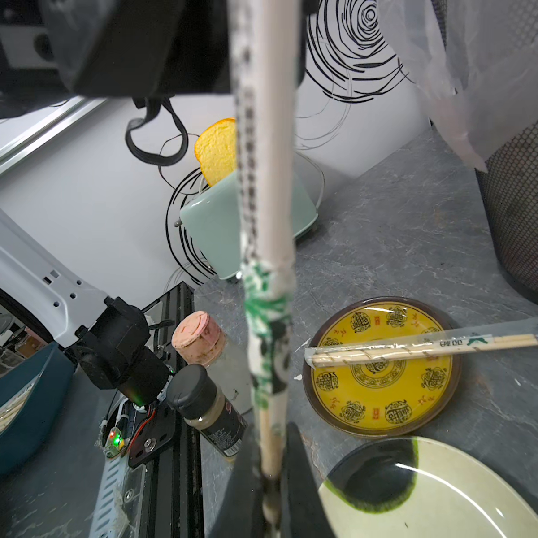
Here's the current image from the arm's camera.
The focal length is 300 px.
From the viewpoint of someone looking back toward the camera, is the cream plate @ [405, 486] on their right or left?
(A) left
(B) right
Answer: (A) left
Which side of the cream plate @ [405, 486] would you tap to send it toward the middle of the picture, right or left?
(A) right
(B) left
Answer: (A) right
